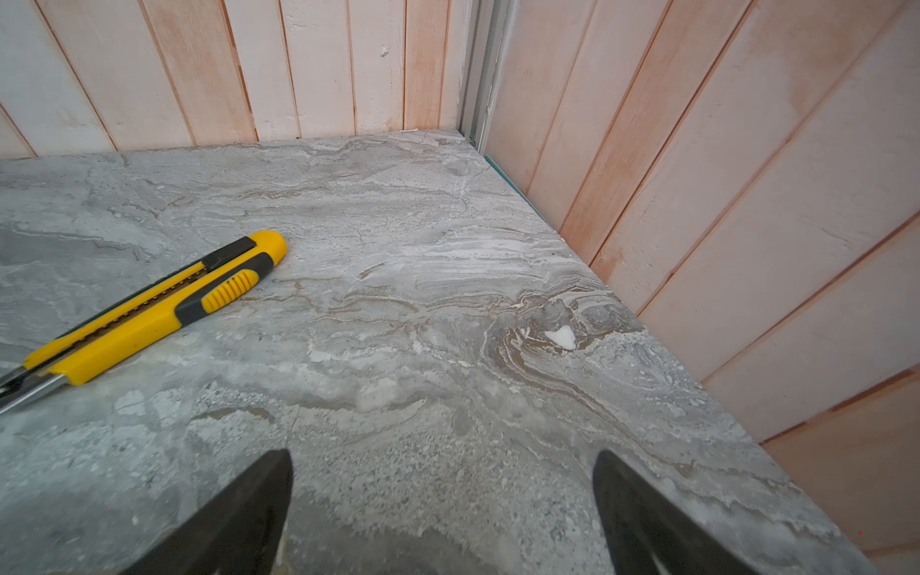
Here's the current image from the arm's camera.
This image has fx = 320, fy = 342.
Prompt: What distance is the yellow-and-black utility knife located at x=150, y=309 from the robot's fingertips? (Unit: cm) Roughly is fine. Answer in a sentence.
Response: The separation between the fingertips and the yellow-and-black utility knife located at x=150, y=309 measures 19 cm.

